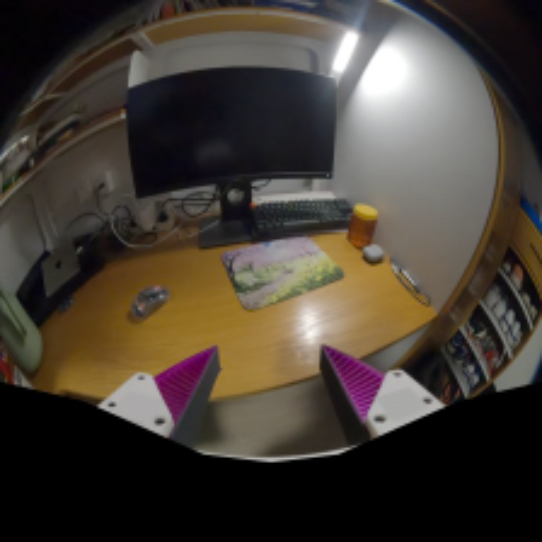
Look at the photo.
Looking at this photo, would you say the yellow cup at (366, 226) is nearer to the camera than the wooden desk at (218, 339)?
No

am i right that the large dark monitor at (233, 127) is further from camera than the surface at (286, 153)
No

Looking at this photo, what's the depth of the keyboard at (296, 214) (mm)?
The estimated depth of the keyboard at (296, 214) from the camera is 636mm.

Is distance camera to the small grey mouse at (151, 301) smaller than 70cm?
Yes

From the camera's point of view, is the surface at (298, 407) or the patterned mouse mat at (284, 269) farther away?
Between the patterned mouse mat at (284, 269) and the surface at (298, 407), the object deeper in the scene is the surface at (298, 407).

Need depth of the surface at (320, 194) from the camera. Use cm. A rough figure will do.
The z-distance from the camera to the surface at (320, 194) is 78cm.

